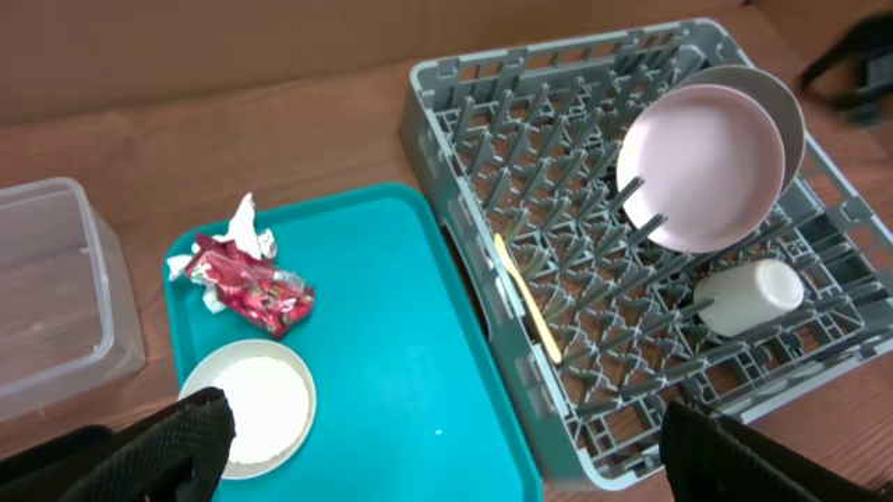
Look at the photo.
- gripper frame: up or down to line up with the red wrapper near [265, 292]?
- You'd move down.
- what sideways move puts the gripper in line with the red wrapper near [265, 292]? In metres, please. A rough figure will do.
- Maybe 0.18 m to the left.
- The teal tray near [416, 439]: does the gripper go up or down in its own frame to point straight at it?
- Move down.
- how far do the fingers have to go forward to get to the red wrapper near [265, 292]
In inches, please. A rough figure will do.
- Around 12 in forward.
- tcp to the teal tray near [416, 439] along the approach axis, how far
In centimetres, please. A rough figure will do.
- 26 cm.
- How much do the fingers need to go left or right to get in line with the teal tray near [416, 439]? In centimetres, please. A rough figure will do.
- Around 3 cm to the left.
